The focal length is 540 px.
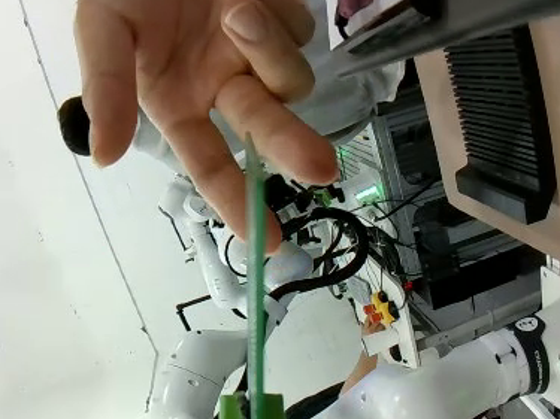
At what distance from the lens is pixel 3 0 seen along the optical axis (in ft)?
13.780

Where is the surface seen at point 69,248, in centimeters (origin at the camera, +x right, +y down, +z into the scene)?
(-203.5, 34.7, 492.0)

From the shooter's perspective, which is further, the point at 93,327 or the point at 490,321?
the point at 93,327

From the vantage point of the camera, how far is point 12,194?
461.5 cm

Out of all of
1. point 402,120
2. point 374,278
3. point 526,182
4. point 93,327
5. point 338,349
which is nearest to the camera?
point 526,182

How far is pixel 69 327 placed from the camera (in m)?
5.068

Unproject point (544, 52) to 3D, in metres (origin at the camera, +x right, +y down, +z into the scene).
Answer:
(0.278, -0.171, 0.506)

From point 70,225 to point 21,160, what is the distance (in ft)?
2.621

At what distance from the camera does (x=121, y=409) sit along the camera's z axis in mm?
4537

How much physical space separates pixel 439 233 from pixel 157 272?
3.730 metres

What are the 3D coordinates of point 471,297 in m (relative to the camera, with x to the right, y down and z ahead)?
(0.869, 0.378, 2.305)

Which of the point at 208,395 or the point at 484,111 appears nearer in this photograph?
the point at 484,111

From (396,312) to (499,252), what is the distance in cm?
61.0

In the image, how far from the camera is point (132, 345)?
5329mm

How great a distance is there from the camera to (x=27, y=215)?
4710 mm

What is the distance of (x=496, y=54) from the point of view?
564 mm

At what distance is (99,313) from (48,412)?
1137 mm

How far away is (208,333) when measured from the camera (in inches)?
34.92

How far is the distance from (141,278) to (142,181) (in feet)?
3.223

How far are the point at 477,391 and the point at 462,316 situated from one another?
5.865ft

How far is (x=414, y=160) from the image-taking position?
73.52 inches

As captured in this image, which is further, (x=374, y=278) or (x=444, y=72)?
(x=374, y=278)

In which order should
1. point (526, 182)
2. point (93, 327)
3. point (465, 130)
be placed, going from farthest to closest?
point (93, 327) > point (465, 130) > point (526, 182)
